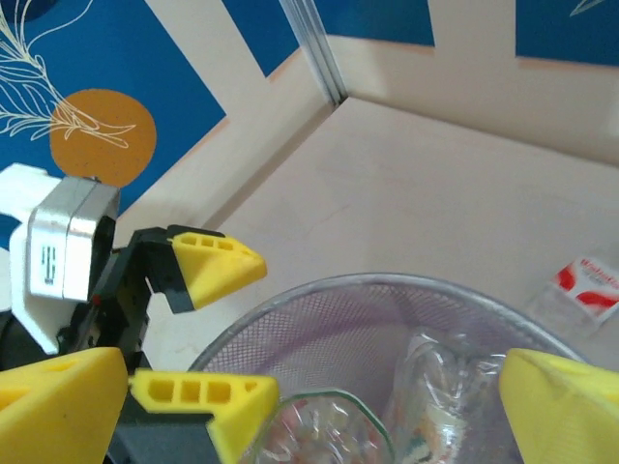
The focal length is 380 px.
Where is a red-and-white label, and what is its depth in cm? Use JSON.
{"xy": [587, 280], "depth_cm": 37.0}
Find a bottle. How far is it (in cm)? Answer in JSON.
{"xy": [578, 300], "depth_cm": 36.5}
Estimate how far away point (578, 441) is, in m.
0.068
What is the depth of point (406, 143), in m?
0.665
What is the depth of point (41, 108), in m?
0.530
